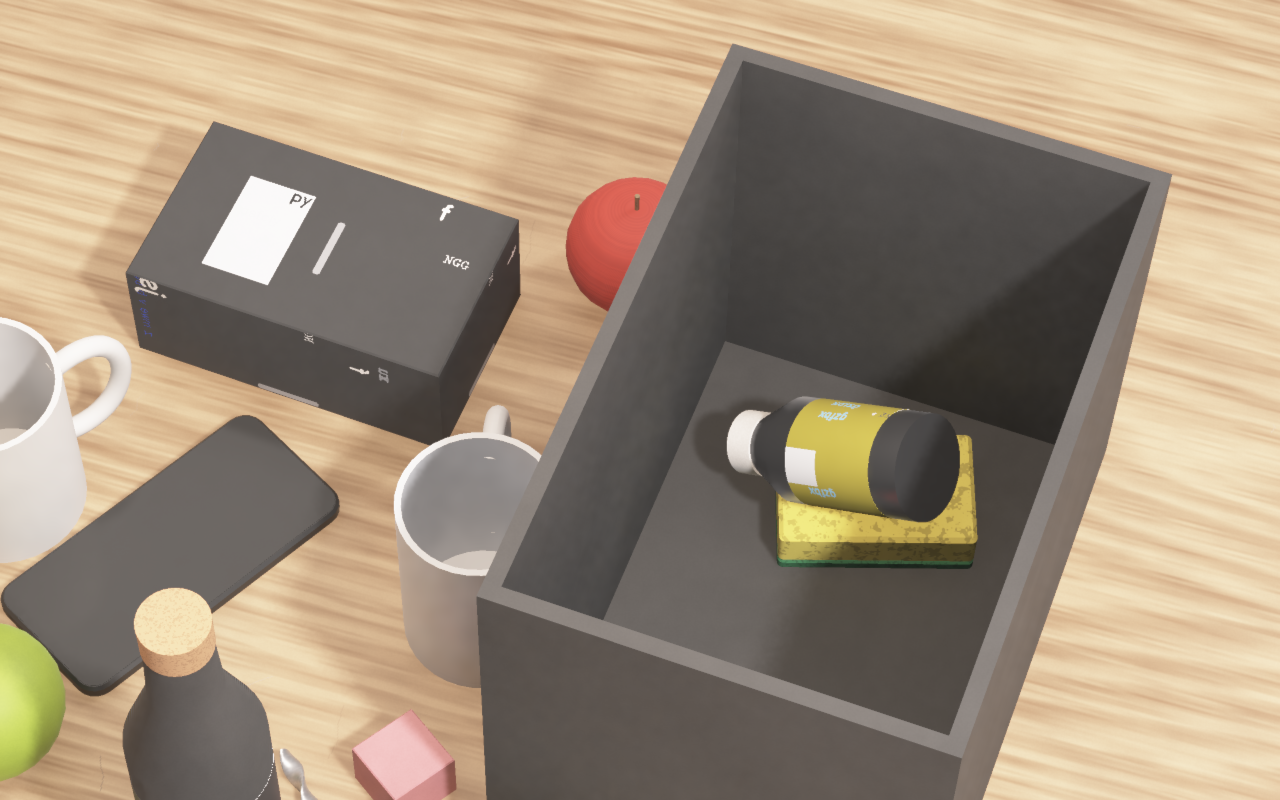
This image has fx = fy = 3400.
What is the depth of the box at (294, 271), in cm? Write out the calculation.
True size: about 17.4 cm
Edge pixels: (153, 224), (497, 340)
Size in pixels = sqrt((497 - 153)^2 + (340 - 224)^2) = 363 px
Depth = focal length * true size / size in pixels = 3400 * 17.4 / 363 = 163.0 cm
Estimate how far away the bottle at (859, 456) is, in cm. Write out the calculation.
True size: about 11.2 cm
Edge pixels: (728, 437), (958, 472)
Size in pixels = sqrt((958 - 728)^2 + (472 - 437)^2) = 233 px
Depth = focal length * true size / size in pixels = 3400 * 11.2 / 233 = 163.4 cm
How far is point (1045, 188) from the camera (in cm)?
148.3
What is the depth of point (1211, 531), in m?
1.62
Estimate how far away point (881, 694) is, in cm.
156.2
